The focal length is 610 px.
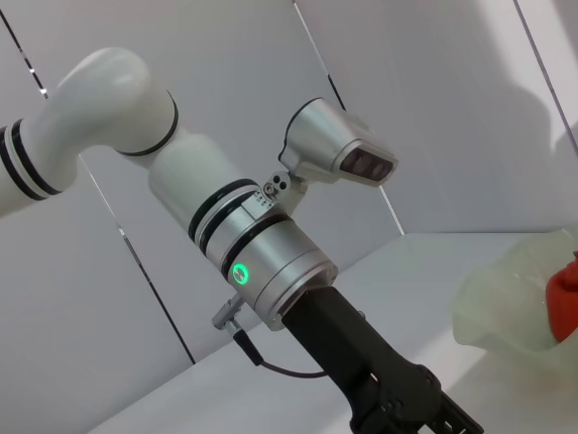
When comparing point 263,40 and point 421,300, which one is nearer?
point 421,300

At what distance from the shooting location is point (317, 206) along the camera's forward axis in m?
1.01

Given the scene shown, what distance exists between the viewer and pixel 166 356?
940mm

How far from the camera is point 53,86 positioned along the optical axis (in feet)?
2.86

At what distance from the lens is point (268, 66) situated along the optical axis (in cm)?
96.5

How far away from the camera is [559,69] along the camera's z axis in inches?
24.38

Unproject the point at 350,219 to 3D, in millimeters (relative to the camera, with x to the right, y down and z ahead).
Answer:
(104, 4, 1025)

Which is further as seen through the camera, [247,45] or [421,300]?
[247,45]

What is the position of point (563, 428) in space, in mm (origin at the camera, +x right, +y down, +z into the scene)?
(183, 141, 410)

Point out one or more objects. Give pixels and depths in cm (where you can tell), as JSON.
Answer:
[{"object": "orange", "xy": [576, 292]}, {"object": "fruit plate", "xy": [512, 301], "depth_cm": 55.8}]

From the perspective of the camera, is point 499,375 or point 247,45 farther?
point 247,45

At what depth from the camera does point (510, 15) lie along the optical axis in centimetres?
63.8

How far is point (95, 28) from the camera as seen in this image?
34.70 inches

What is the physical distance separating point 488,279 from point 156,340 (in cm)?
54.6

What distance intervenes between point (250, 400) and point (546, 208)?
413 millimetres

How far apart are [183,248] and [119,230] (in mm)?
97

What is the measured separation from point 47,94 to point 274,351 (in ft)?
1.57

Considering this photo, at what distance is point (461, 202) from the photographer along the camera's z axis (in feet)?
2.85
